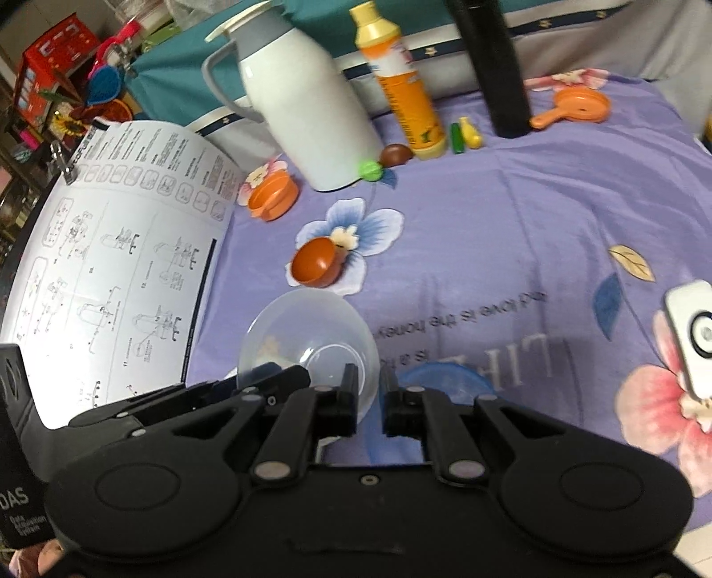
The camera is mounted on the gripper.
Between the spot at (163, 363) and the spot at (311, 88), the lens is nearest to the spot at (311, 88).
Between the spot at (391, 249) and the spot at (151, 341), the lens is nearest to the spot at (391, 249).
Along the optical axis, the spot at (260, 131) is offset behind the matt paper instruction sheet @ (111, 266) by 16.5 centimetres.
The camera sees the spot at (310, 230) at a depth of 48.1 centimetres.
